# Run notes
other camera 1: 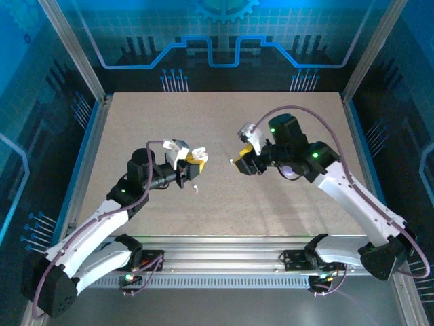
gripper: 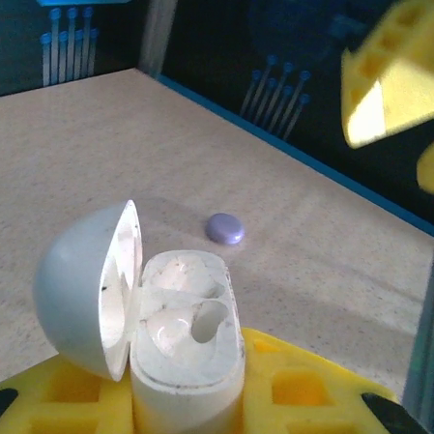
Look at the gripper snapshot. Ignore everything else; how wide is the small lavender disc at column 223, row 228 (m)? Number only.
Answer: 0.05
